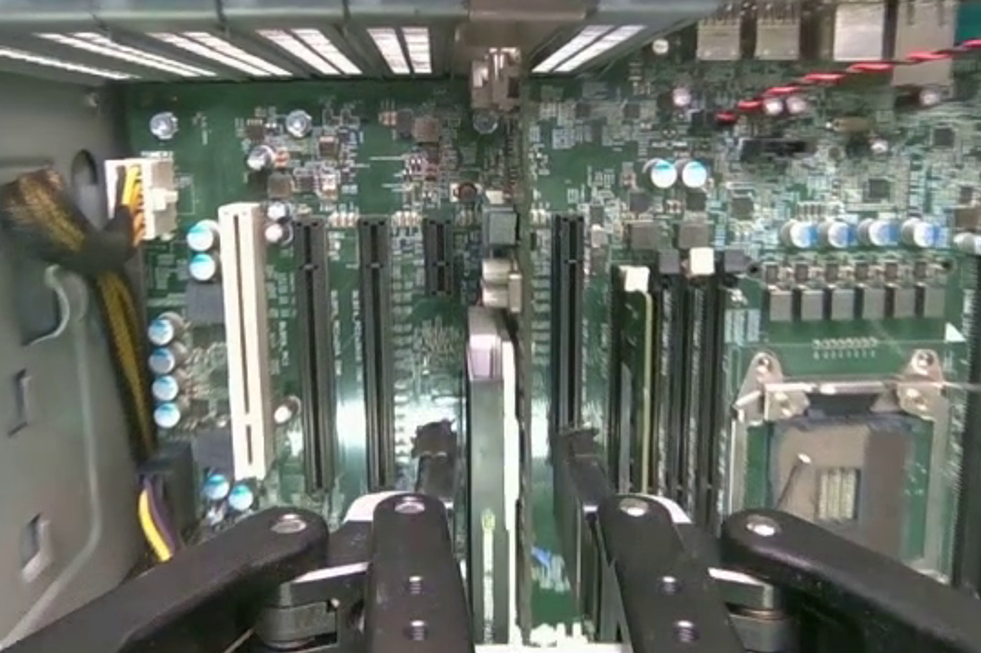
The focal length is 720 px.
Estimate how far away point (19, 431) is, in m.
0.173
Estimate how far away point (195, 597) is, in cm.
8.2
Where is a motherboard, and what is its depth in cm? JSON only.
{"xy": [696, 264], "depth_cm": 21.5}
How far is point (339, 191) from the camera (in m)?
0.227
